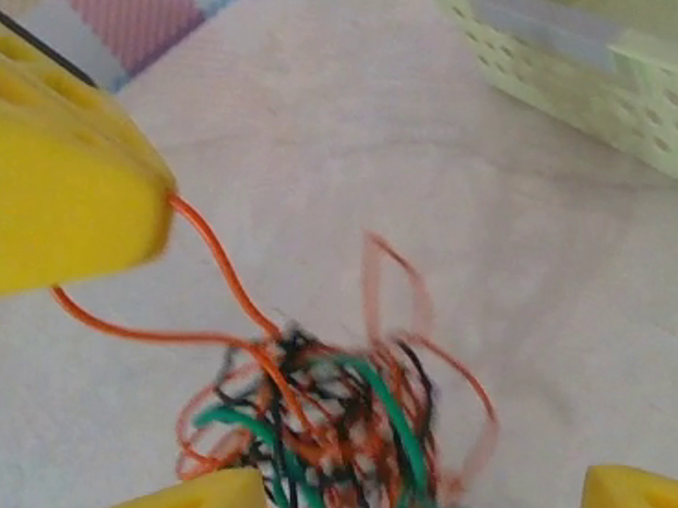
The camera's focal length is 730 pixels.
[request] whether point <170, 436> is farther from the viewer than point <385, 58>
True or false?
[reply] false
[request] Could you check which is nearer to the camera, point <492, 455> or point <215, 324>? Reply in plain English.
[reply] Point <492, 455>, it seems.
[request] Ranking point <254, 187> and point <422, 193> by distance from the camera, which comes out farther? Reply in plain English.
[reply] Point <254, 187> lies farther out.
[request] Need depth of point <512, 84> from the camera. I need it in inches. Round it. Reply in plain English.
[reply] I'd say 14 inches.
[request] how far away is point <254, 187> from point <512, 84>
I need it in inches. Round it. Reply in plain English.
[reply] I get 6 inches.
